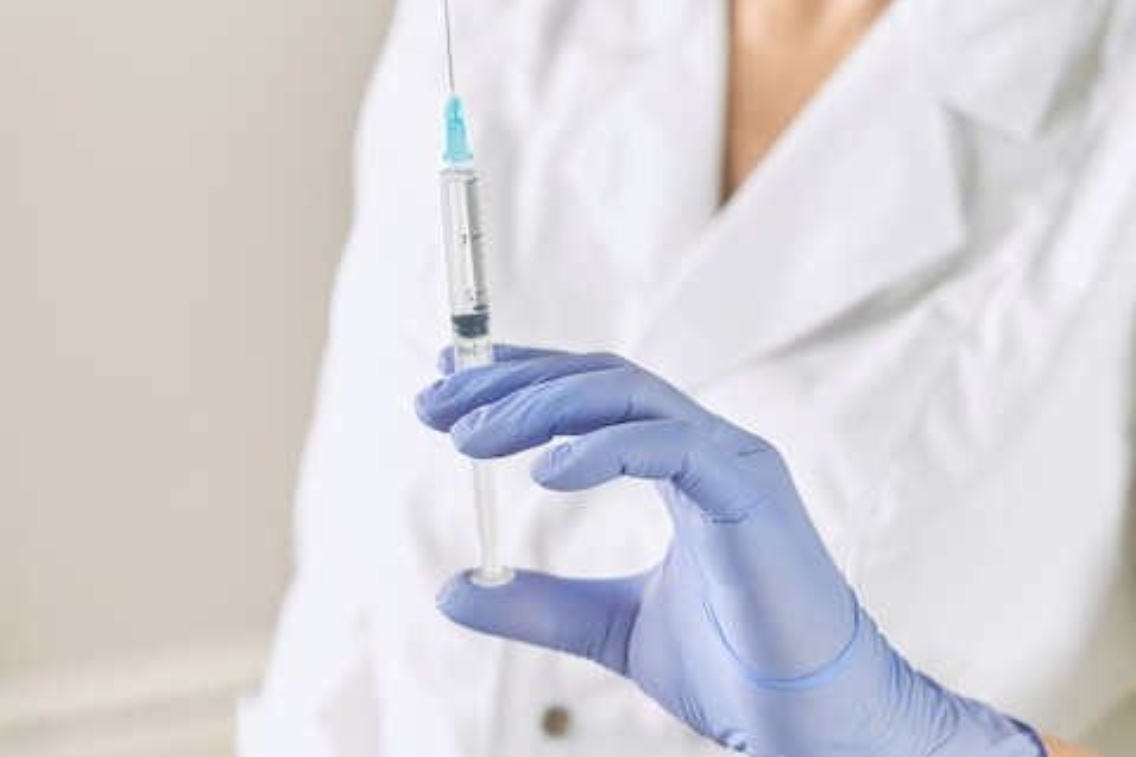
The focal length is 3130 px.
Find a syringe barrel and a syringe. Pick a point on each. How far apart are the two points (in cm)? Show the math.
Syringe barrel: at (465, 254), depth ≈ 84.9 cm
Syringe: at (467, 289), depth ≈ 84.6 cm
Gap across the image ≈ 1.0 cm
Depth gap = 84.9 − 84.6 = 0.3 cm
Distance = √(gap across the image² + depth gap²) = √(1.0² + 0.3²) = 1.0 cm
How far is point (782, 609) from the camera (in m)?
0.831
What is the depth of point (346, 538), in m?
1.042
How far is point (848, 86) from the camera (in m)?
1.015
